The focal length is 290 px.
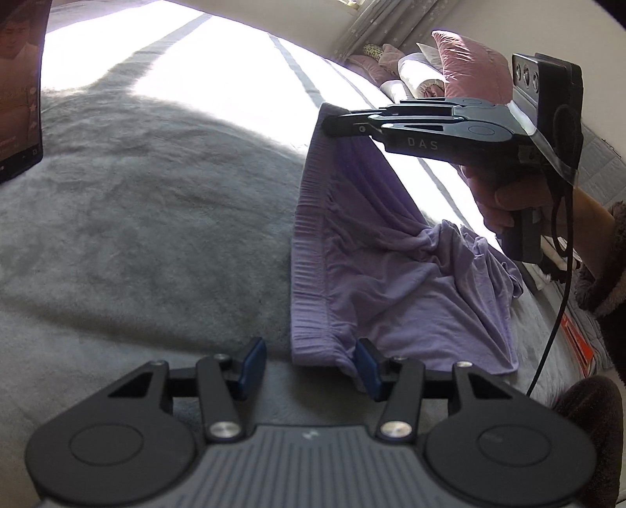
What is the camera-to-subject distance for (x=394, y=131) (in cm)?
16.8

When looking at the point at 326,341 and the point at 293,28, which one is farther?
the point at 293,28

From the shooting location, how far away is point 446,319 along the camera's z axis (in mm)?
264

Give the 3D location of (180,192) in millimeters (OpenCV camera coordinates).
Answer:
(-93, -60, 187)

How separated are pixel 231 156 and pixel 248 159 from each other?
0.061 feet

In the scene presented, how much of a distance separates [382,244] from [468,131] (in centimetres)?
13.2

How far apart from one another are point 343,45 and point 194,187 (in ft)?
8.054

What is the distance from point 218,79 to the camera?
13.93 inches

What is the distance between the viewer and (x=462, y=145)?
14.6 centimetres

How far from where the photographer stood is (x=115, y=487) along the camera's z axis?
35 mm

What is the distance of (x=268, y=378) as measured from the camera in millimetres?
143

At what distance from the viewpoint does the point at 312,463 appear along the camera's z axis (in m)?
0.048

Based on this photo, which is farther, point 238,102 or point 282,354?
point 238,102

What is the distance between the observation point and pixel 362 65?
1724 mm

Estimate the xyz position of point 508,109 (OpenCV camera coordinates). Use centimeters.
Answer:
(16.2, -13.7, 17.0)

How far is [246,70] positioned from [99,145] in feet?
1.352

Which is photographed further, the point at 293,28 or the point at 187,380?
the point at 293,28
